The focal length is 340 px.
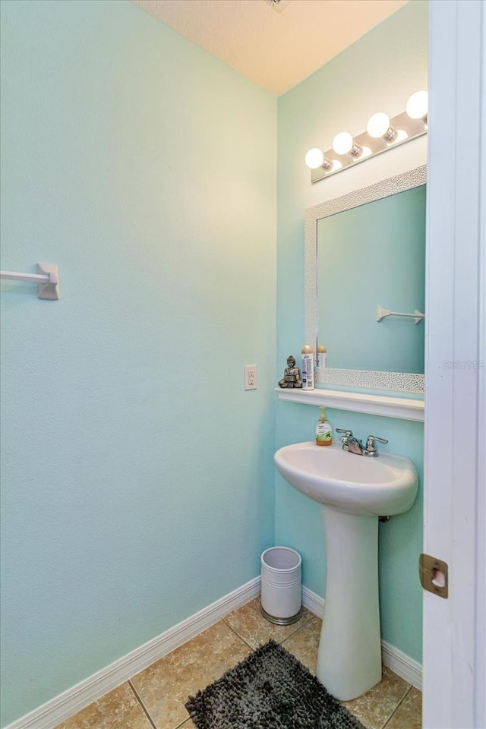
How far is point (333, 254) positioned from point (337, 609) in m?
1.44

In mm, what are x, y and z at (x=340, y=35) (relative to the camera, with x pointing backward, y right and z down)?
(-1405, 401, -1352)

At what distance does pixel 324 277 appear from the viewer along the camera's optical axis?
62.8 inches

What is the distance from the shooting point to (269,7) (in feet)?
4.20

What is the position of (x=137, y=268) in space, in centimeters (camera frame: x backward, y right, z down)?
(-131, -41, -37)

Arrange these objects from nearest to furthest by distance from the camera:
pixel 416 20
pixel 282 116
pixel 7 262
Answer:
1. pixel 7 262
2. pixel 416 20
3. pixel 282 116

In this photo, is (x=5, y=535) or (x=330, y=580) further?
(x=330, y=580)

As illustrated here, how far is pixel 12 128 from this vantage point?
104 cm

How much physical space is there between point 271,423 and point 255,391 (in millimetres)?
212

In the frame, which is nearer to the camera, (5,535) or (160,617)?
(5,535)

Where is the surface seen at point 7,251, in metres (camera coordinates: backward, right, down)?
(-1.05, -0.72, -0.35)

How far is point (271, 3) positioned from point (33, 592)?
2222 millimetres

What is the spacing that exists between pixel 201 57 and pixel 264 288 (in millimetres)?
1013

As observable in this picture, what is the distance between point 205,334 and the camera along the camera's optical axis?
5.00 feet

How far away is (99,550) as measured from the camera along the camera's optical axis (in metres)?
1.25

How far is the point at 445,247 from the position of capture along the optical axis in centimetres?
48

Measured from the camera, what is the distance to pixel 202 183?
1486 millimetres

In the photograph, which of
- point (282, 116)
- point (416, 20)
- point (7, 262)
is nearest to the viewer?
point (7, 262)

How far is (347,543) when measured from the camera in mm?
1243

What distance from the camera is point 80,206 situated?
118cm

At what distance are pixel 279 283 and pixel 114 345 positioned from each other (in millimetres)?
922

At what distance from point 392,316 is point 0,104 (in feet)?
4.89

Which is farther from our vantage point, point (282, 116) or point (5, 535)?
point (282, 116)
